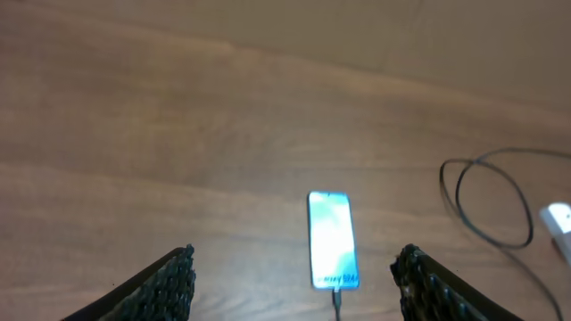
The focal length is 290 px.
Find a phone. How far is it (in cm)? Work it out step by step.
Pixel: (332, 239)
Opposite edges: (330, 192), (336, 289)
Apparent span = sqrt((336 - 330)**2 + (289 - 192)**2) = 97 px
Physical span ~ 16.1 cm
Distance = focal length * physical span / apparent span = 290 * 16.1 / 97 = 48.1 cm
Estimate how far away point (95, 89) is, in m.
0.54
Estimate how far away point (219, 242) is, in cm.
44.7
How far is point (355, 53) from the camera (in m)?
0.69
